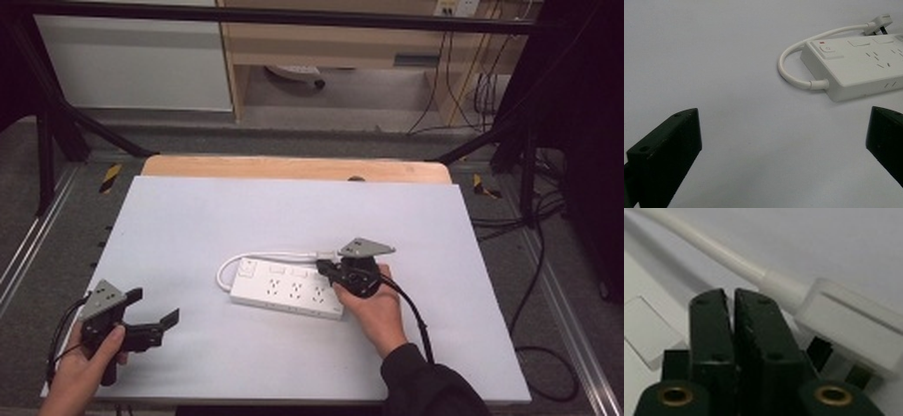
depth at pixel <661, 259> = 19.4 centimetres
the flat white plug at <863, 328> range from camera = 13.0 centimetres
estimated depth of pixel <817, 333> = 13.5 centimetres
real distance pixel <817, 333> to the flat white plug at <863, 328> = 1.3 centimetres
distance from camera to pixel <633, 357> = 13.1 centimetres
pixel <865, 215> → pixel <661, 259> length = 9.7 centimetres
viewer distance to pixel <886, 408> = 15.1 centimetres
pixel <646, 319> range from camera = 14.0 centimetres
